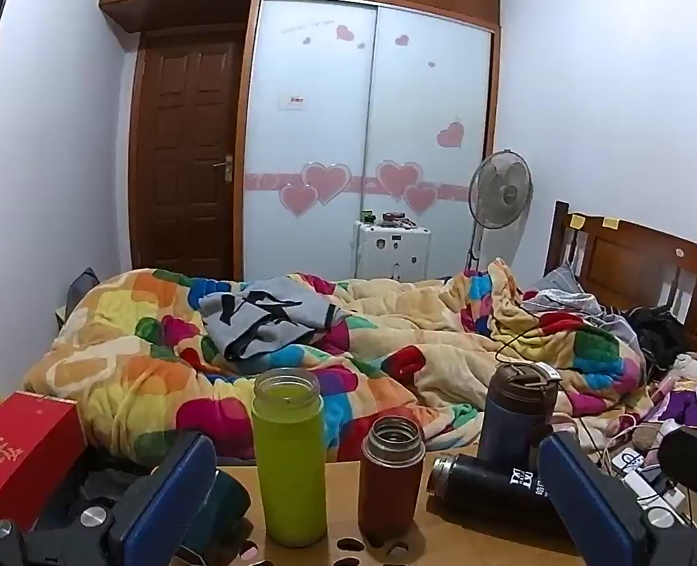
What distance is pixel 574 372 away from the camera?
0.81 meters

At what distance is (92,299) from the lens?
93.1 cm

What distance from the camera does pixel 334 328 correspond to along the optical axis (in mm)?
931

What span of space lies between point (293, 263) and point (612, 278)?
172.4 centimetres

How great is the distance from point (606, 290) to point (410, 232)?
3.204 ft

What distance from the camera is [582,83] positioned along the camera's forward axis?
4.718 ft

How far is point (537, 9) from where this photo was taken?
165.7 cm

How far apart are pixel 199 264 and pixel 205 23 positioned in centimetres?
181.6

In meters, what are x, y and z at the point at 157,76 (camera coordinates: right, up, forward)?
(-1.403, 1.537, 2.304)

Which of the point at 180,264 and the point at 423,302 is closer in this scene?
the point at 423,302

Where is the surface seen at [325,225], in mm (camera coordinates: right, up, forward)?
(-140, 345, 2300)

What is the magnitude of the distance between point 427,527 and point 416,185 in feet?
7.10

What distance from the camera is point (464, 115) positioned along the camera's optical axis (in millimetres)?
2223

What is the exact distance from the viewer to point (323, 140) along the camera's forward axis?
215.4 centimetres

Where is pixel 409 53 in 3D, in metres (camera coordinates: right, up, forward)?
(0.340, 1.410, 2.053)

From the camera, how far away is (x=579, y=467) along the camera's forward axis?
0.271ft

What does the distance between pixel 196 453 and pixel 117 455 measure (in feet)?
2.05

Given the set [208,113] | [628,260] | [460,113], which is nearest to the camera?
[628,260]

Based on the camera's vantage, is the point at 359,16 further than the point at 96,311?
Yes

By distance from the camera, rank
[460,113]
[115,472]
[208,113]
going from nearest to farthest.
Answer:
1. [115,472]
2. [460,113]
3. [208,113]

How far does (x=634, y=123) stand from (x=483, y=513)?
1.60 metres

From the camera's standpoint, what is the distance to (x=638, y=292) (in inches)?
46.82

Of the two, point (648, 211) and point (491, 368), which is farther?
point (648, 211)
